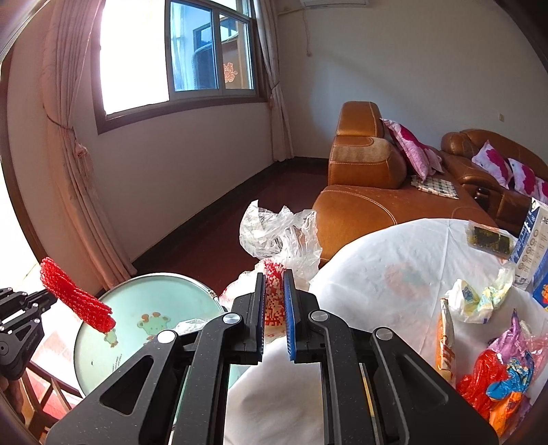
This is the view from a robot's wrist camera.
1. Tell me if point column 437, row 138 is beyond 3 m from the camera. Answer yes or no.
No.
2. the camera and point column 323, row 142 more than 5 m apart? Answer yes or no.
No.
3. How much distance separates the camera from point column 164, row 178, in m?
About 1.19 m.
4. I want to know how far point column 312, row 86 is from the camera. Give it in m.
I'd estimate 2.10 m.
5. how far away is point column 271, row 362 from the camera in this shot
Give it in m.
Maybe 0.14 m.
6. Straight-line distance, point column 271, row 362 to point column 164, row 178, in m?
Close to 1.31 m.
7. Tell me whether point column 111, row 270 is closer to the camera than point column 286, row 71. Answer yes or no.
Yes.
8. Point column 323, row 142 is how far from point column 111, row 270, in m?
Close to 2.49 m.
